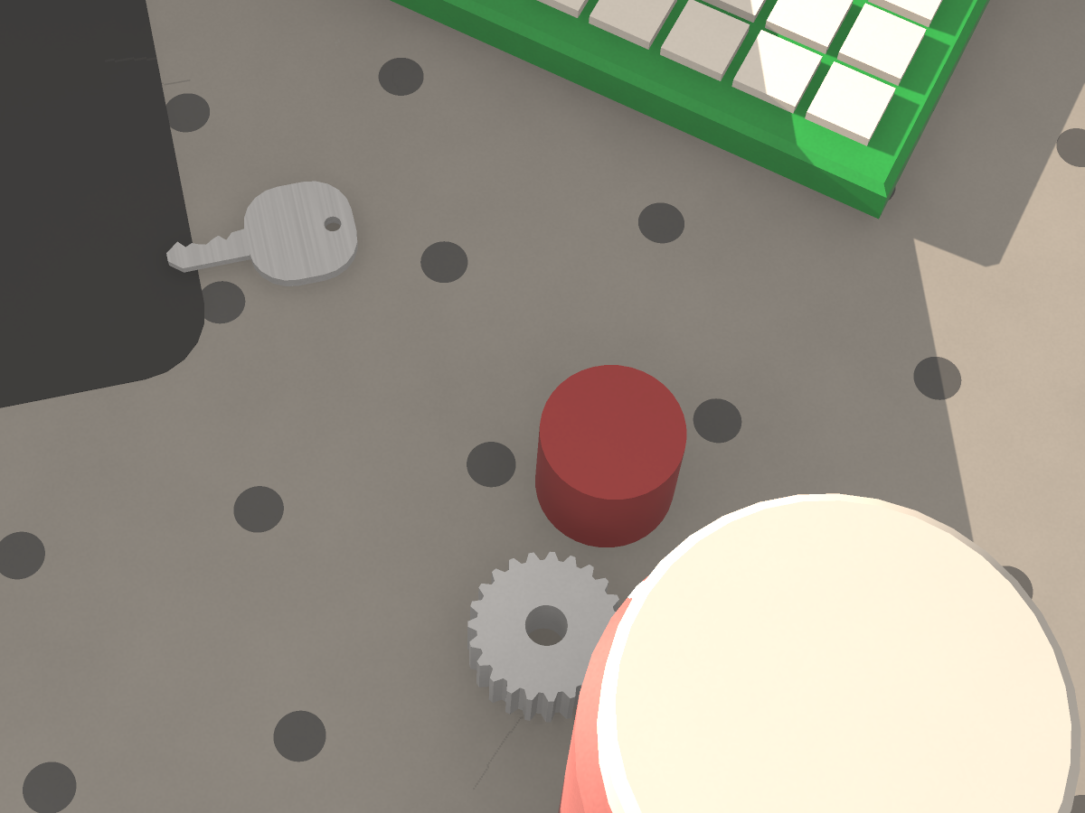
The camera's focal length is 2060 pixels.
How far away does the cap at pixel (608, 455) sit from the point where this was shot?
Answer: About 43.3 centimeters
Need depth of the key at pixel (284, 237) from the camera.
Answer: About 48.1 centimeters
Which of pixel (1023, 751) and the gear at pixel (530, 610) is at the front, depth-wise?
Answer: Pixel (1023, 751)
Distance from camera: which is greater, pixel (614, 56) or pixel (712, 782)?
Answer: Pixel (614, 56)
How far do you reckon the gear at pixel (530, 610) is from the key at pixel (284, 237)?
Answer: About 11.2 centimeters
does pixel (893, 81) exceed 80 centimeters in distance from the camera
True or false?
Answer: False
